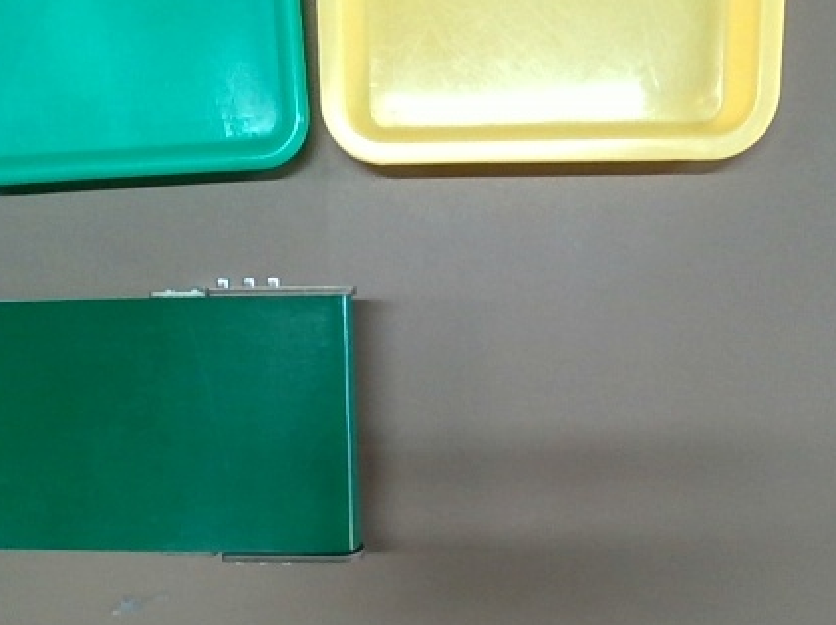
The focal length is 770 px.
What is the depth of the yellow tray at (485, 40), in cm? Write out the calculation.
Actual size ≈ 26.5 cm
Edge pixels: (320, 42), (781, 42)
Size in pixels = 781 − 320 = 461 px
Distance from the camera = focal length × actual size ÷ size in pixels = 770 × 26.5 ÷ 461 = 44.3 cm
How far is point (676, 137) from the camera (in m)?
0.450
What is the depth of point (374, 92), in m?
0.471
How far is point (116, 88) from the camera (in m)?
0.481
